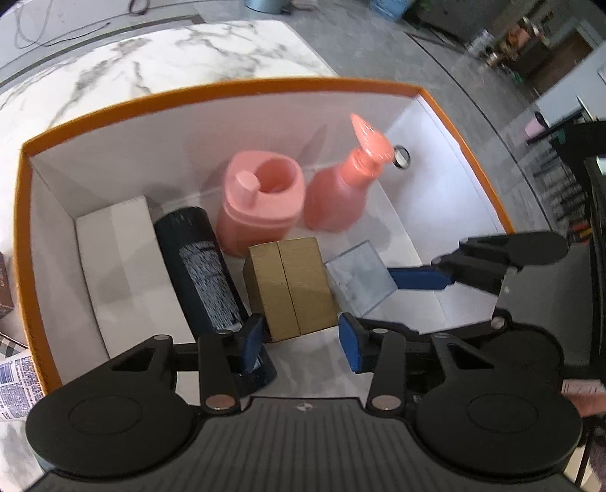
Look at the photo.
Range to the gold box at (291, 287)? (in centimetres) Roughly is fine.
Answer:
17 cm
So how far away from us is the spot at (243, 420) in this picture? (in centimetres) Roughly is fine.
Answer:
5 cm
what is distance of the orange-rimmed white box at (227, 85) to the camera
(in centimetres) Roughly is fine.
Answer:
13 cm
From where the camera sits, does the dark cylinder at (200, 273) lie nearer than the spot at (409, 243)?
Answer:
Yes
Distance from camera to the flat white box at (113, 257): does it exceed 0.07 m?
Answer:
Yes
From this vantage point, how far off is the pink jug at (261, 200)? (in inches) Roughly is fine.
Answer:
7 in
